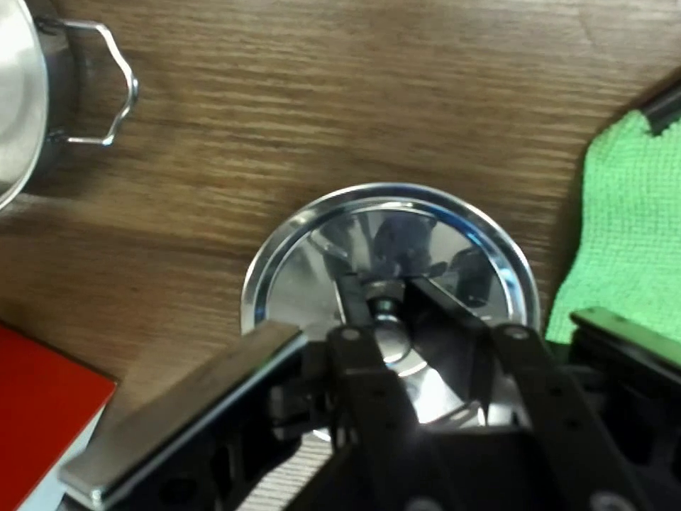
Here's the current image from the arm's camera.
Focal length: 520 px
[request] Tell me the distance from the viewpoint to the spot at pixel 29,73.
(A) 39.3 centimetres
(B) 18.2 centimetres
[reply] B
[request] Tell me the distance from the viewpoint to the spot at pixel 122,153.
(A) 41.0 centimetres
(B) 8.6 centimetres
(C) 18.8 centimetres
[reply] C
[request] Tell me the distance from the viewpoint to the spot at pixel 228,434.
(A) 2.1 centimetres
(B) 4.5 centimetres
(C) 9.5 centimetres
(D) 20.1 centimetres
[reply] C
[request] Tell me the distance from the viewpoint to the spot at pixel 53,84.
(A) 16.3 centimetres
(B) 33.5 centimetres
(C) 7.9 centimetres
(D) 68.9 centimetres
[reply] A
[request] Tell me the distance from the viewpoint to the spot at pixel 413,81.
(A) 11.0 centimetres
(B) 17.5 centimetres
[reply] B
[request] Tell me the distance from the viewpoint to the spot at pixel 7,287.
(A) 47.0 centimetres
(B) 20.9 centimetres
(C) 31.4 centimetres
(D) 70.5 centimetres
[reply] B
